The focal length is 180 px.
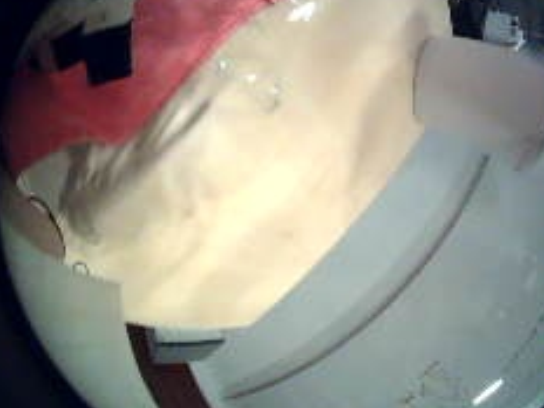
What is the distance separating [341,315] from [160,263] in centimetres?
74.9

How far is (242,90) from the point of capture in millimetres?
107

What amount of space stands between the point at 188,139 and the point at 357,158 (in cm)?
19.0

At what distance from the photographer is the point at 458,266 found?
399 mm

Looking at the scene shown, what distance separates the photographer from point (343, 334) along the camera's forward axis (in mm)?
620

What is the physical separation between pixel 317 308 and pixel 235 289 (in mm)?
639

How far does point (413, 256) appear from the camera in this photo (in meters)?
0.531

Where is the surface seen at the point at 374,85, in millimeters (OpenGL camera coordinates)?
(108, 129, -143)

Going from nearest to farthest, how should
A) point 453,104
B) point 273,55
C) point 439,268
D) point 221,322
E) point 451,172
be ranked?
point 273,55 → point 453,104 → point 221,322 → point 439,268 → point 451,172

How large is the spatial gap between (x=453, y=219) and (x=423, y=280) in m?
0.267

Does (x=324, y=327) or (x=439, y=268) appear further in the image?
(x=324, y=327)

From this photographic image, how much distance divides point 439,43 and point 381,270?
0.738 metres

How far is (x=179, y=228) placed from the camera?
15.4cm

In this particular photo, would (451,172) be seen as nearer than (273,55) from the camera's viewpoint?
No

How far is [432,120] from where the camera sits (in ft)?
0.580

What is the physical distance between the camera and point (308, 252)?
28.4 cm

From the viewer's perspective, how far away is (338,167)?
0.644 feet

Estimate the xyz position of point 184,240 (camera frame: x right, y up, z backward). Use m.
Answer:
(-0.084, -0.036, -0.163)

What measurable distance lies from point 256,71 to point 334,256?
2.574ft

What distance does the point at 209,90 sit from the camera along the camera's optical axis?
0.100 metres

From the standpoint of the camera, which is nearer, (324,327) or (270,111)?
(270,111)

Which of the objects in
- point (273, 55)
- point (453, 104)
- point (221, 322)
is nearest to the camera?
point (273, 55)

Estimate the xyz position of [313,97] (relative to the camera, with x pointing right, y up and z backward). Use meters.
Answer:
(0.032, 0.090, -0.129)
